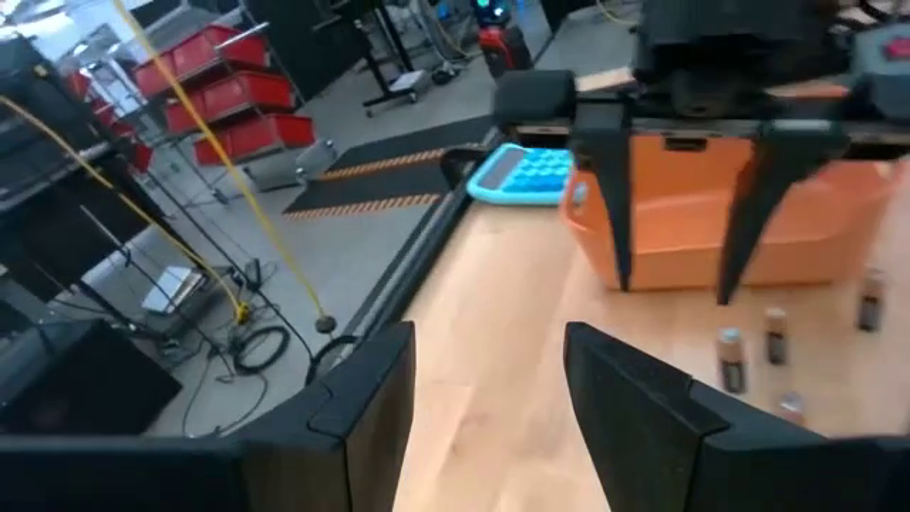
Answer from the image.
Compute the distance between the fingertips and the small dark battery at (873, 283). It's 27.3 cm.
Are the gripper fingertips closer than 60 cm to the orange bin at (832, 242)? Yes
